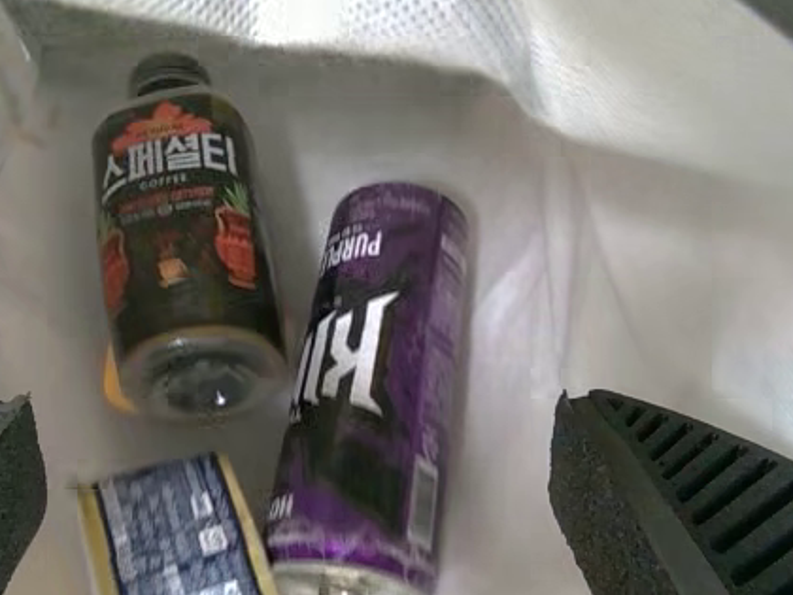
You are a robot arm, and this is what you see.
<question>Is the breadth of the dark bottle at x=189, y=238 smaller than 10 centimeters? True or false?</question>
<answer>true</answer>
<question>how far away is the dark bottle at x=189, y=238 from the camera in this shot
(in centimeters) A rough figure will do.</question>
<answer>26 centimeters</answer>
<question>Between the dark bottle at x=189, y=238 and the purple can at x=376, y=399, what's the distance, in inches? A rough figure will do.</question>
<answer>4 inches</answer>
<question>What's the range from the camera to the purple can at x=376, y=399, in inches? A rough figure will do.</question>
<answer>9 inches</answer>
